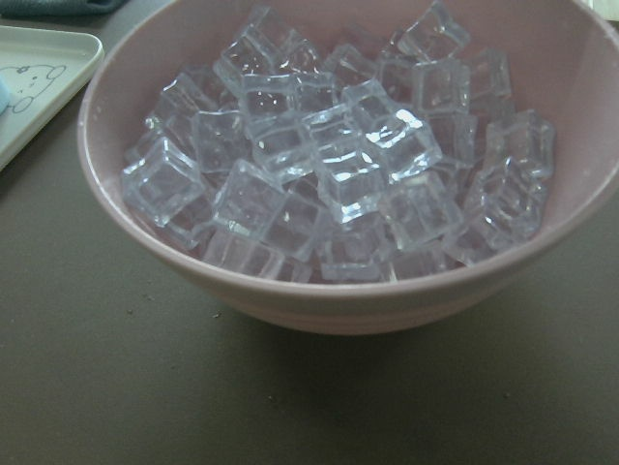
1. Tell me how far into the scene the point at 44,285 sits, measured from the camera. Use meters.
0.238 meters
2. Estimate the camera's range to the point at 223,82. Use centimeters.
20.7 centimeters
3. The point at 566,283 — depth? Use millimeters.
211 millimeters
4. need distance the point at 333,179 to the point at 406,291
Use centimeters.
7.7 centimeters
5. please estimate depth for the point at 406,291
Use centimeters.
10.8 centimeters
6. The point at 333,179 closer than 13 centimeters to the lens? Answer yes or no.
No
